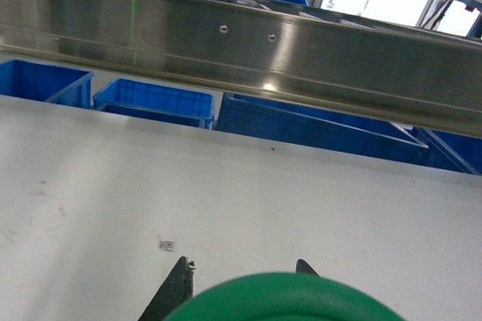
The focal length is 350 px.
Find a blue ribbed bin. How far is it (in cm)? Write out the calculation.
Pixel: (245, 115)
Edges: (220, 111), (427, 147)
Apparent span = sqrt((427 - 220)**2 + (147 - 111)**2) = 210 px
Real span ~ 47.3 cm
Depth = focal length * real span / apparent span = 350 * 47.3 / 210 = 78.8 cm
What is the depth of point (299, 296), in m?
0.073
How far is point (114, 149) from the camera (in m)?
0.438
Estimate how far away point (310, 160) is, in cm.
49.1
